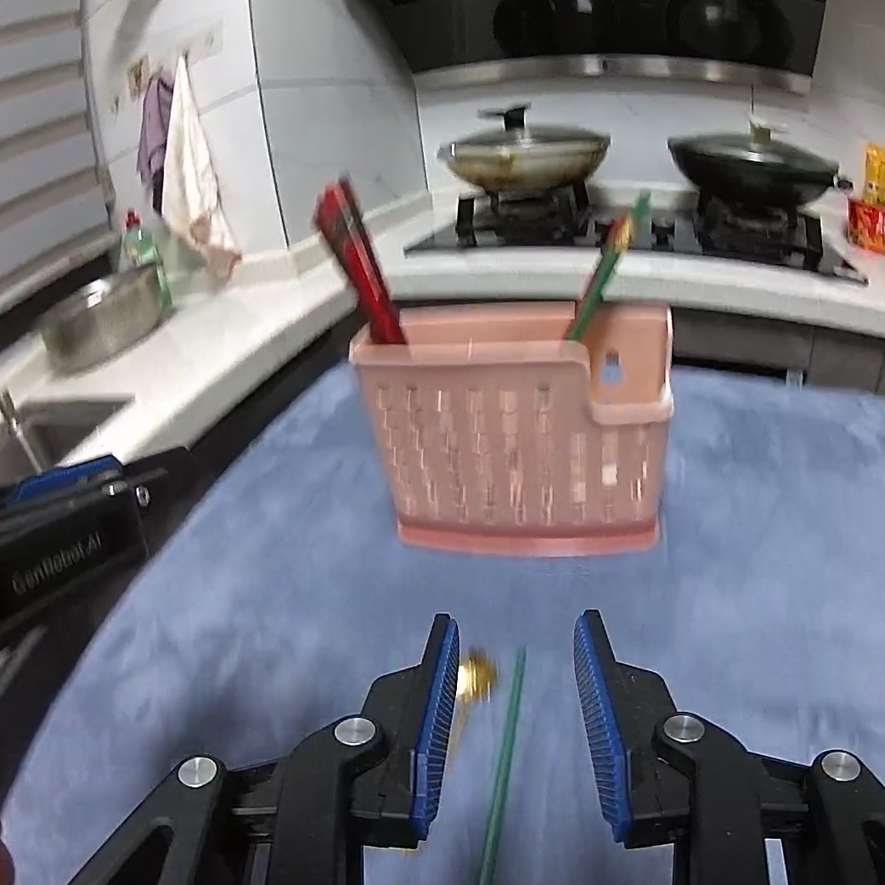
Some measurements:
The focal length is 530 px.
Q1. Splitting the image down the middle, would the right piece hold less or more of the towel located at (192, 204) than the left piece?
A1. Less.

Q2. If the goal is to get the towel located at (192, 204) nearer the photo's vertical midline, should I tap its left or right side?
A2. Left.

